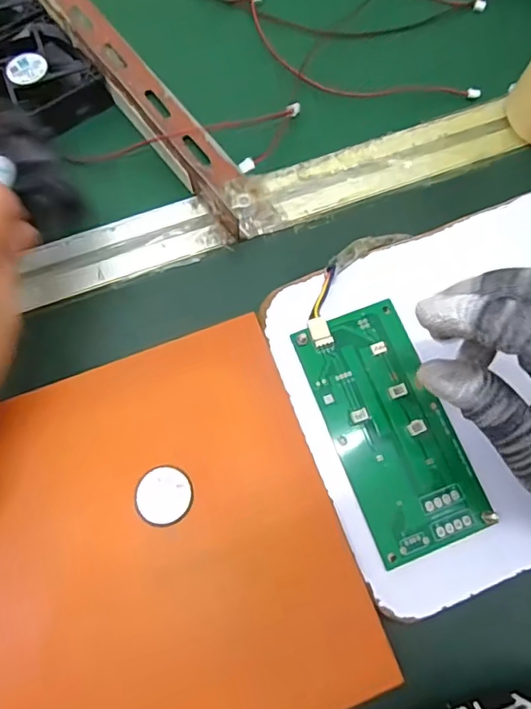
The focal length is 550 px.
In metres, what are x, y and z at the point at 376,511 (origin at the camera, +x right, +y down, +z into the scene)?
(0.059, 0.083, 0.299)

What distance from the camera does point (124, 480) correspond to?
304mm

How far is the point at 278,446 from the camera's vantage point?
0.310m

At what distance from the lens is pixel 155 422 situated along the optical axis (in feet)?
1.019

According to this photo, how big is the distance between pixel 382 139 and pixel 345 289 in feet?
0.432

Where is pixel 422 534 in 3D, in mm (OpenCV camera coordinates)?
(82, 93, 296)

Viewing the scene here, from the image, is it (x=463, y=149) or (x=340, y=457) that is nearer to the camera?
(x=340, y=457)

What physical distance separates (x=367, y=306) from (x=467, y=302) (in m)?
0.116

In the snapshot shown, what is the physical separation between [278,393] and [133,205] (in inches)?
8.48

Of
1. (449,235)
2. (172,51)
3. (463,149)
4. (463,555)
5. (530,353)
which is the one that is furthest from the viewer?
(172,51)

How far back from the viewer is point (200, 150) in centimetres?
38.3

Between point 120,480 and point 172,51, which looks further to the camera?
point 172,51

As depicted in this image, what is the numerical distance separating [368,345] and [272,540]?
0.391 ft

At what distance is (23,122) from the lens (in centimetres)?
32.0

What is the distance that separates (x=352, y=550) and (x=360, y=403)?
7.7 cm

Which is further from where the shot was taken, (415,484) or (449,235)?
(449,235)

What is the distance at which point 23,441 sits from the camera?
0.294 m

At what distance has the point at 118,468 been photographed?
0.305m

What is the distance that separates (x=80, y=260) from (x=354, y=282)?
177mm

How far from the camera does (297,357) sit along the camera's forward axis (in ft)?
1.056

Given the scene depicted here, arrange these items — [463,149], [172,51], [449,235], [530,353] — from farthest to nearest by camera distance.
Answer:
[172,51] > [463,149] > [449,235] > [530,353]

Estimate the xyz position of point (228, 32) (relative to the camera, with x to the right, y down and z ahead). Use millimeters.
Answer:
(-35, -305, 500)

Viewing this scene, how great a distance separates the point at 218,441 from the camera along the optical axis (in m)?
0.311
